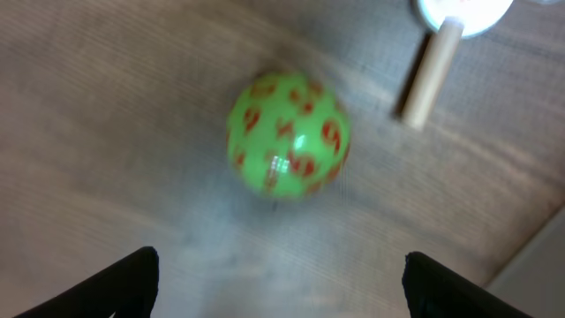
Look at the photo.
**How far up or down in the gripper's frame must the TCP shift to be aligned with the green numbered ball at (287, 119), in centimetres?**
up by 3 cm

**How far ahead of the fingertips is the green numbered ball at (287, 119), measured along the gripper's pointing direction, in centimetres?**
5 cm

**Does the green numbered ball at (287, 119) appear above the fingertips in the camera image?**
yes

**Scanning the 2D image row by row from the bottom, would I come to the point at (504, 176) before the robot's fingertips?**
no

